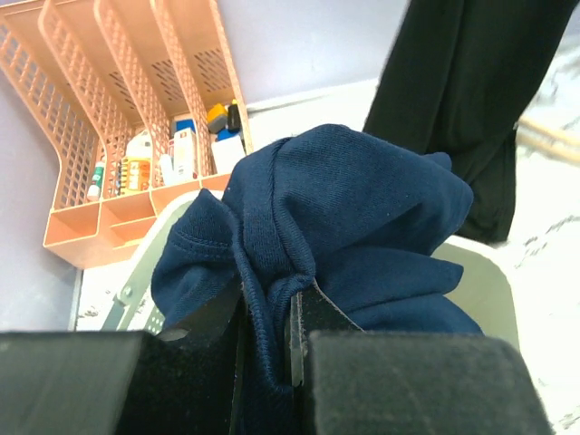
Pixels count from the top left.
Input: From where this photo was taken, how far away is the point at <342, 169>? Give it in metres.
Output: about 0.122 metres
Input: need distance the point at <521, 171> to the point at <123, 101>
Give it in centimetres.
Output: about 74.6 centimetres
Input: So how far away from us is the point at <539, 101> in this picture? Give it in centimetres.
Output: about 67.6 centimetres
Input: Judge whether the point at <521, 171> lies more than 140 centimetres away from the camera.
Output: no
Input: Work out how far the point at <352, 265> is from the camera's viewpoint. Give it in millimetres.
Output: about 149 millimetres
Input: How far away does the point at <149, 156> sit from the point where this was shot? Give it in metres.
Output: about 0.679 metres
